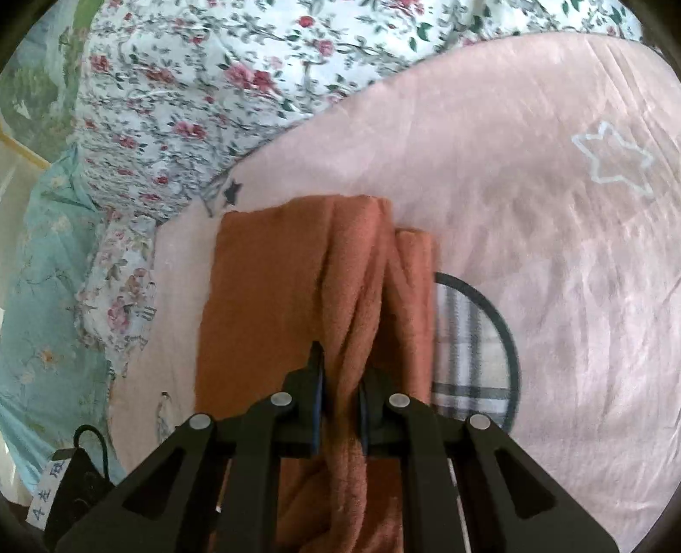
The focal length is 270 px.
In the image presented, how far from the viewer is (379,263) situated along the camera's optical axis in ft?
0.37

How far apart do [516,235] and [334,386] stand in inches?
4.30

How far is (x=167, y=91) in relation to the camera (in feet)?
0.64

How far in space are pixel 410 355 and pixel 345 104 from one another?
0.720ft

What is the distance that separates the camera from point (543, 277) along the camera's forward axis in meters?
0.10

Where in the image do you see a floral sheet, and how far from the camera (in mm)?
(210, 84), 186 mm

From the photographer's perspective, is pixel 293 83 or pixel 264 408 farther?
pixel 293 83

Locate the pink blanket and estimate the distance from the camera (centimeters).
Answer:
(533,255), 10.1 centimeters

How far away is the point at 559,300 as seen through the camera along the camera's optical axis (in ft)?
0.29

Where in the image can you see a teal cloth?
(39, 277)

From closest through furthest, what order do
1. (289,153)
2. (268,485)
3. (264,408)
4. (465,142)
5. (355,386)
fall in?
1. (268,485)
2. (264,408)
3. (355,386)
4. (465,142)
5. (289,153)

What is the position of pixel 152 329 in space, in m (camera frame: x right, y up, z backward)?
(-0.399, -0.110, -0.454)

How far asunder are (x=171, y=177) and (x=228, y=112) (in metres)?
0.22

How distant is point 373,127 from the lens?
0.19 m

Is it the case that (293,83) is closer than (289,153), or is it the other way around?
(293,83)

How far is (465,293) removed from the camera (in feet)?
0.40

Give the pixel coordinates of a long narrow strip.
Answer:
(271, 277)

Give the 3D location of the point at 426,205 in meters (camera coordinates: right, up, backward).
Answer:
(0.051, 0.043, -0.150)

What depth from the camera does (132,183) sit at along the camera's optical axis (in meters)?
0.39

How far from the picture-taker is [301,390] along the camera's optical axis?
84mm
